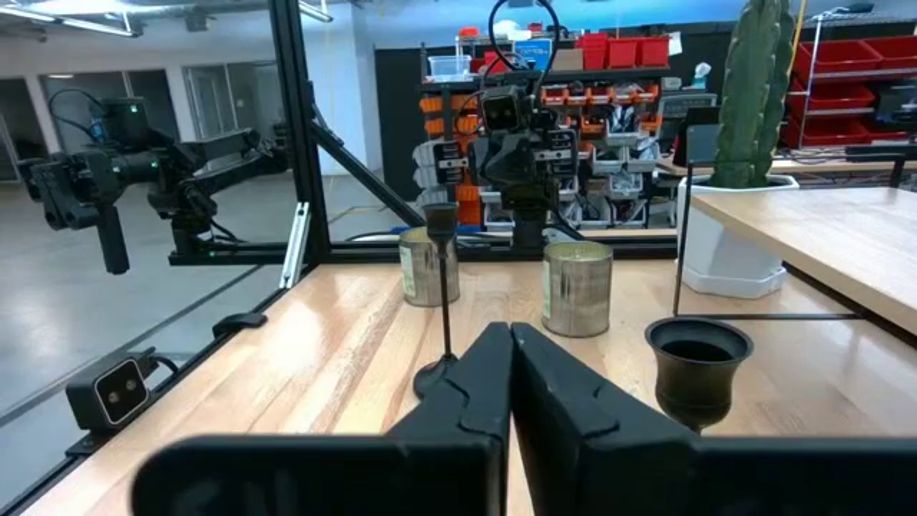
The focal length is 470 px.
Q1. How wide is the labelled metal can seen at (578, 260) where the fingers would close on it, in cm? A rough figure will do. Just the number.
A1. 7

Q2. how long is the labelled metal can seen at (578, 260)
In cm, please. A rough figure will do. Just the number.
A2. 11

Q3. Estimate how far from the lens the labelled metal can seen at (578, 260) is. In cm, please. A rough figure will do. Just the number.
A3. 49

